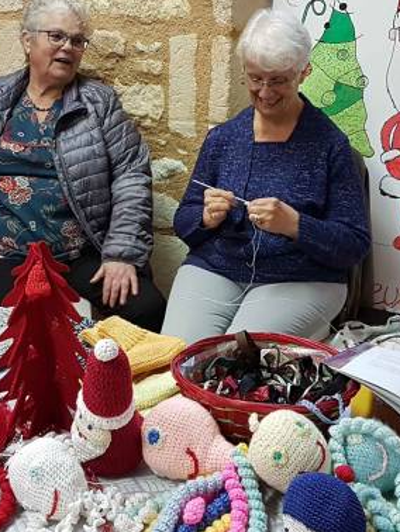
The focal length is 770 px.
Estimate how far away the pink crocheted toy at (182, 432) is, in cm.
116.0
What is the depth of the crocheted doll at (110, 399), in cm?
113.7
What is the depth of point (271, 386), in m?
1.20
